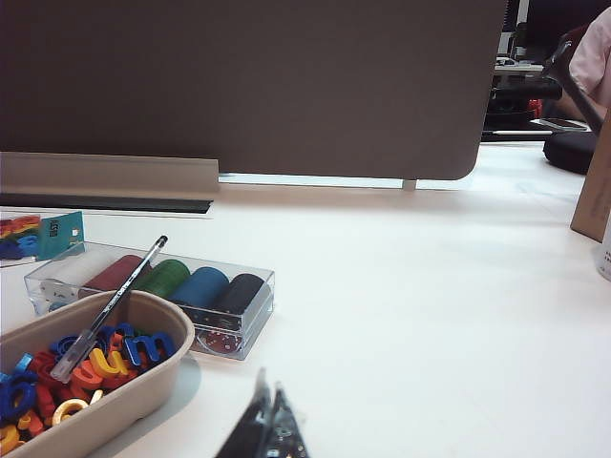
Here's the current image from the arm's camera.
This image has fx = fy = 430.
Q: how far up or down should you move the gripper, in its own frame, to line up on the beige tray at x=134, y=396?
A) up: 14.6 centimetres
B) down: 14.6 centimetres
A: B
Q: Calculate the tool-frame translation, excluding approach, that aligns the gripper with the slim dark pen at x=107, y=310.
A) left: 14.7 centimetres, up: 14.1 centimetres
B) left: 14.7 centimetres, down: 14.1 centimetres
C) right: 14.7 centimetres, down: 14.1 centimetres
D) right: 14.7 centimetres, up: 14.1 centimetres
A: B
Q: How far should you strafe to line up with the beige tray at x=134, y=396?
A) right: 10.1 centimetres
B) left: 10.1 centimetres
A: B
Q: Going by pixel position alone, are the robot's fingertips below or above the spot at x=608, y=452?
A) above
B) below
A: A
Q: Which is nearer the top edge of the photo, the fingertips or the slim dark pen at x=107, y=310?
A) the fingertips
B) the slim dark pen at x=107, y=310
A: B
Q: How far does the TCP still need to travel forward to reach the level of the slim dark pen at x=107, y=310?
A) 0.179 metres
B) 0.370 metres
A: A
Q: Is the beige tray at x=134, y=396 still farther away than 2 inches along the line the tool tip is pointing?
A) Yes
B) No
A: A
